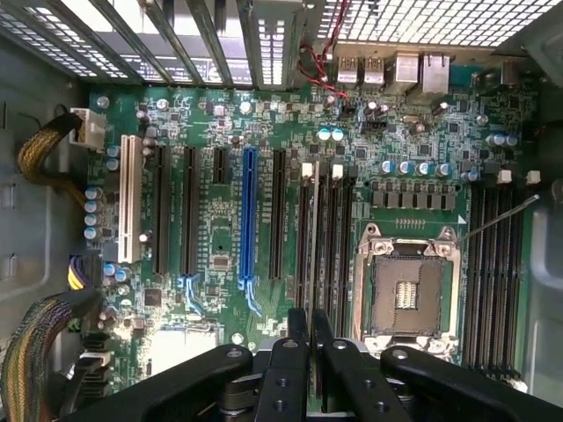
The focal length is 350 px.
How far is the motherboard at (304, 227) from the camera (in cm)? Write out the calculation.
Real size ≈ 30.8 cm
Endpoints: (87, 238), (525, 216)
Size in pixels = √((525 − 87)² + (238 − 216)²) = 439 px
Distance from the camera = focal length × real size / size in pixels = 350 × 30.8 / 439 = 24.6 cm
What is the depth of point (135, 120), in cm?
24.2
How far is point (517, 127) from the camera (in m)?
0.249
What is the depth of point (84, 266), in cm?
22.1
